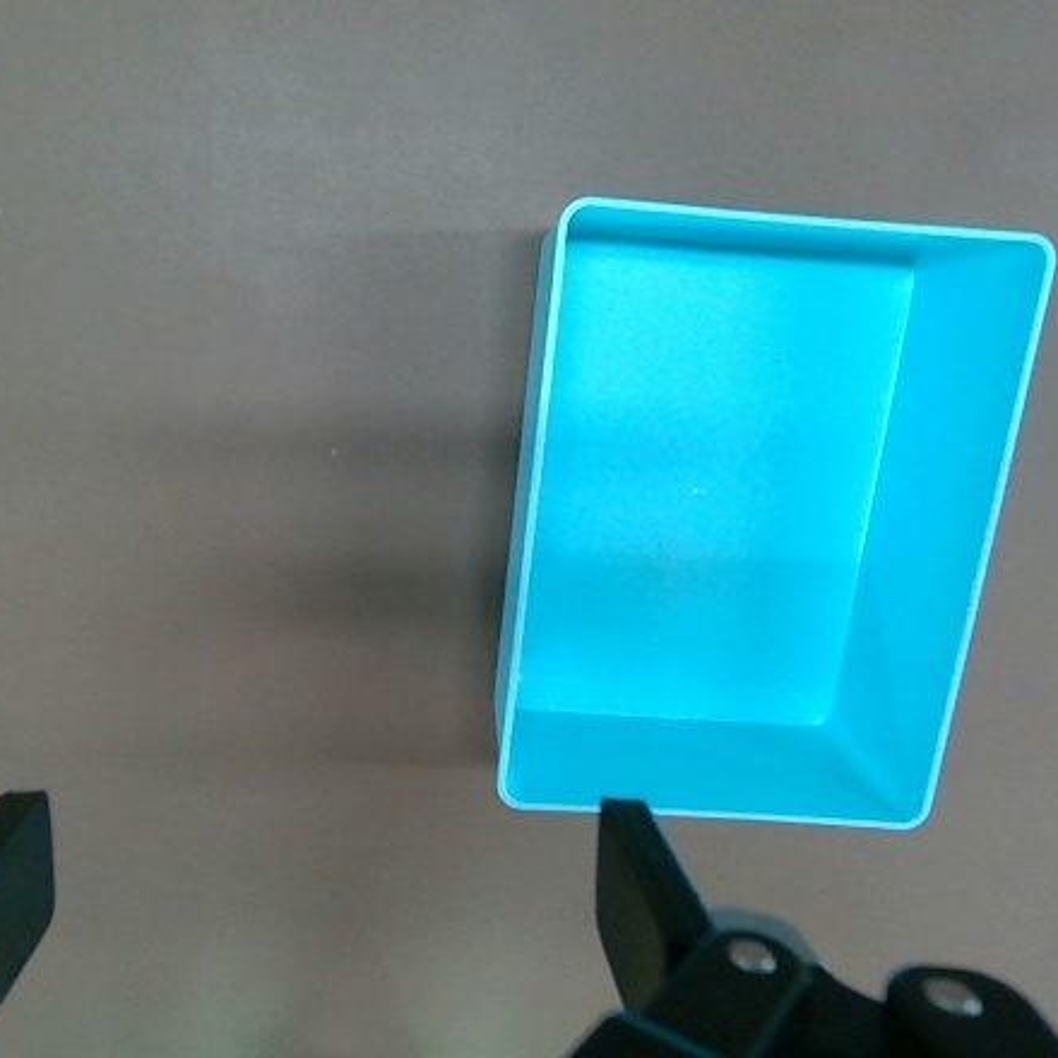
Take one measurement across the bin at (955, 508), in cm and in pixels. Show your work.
Actual span ≈ 24.3 cm
Opposite edges: (518, 495), (992, 543)
Span in the image = √((992 - 518)² + (543 - 495)²) = 476 px
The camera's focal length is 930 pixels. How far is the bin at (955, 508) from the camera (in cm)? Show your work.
Depth = focal length × actual span / span in the image = 930 × 24.3 / 476 = 47.5 cm
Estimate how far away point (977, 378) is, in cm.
48.0
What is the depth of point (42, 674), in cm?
58.9
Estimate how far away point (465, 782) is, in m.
0.608
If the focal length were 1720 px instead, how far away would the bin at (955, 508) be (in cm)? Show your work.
Depth = focal length × actual span / span in the image = 1720 × 24.3 / 476 = 87.8 cm
